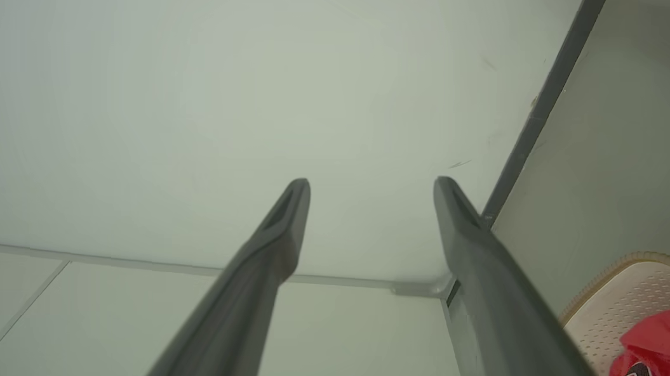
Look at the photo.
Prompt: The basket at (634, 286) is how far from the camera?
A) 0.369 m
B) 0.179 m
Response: A

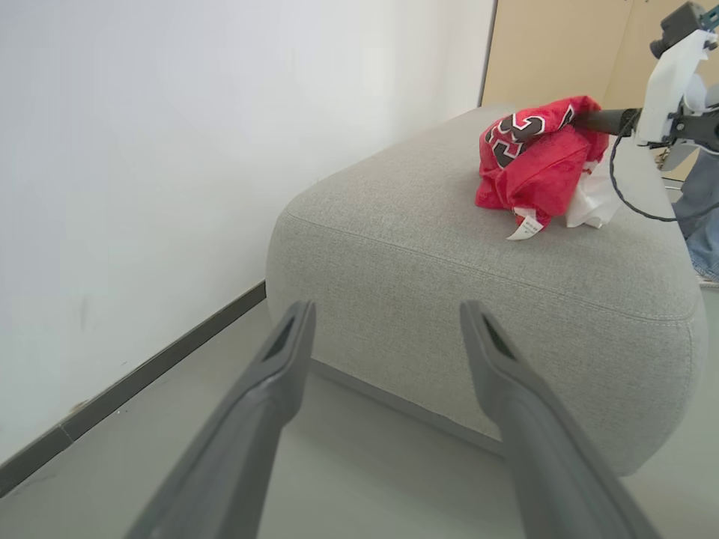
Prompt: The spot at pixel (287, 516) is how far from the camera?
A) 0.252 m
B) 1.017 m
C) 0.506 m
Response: C

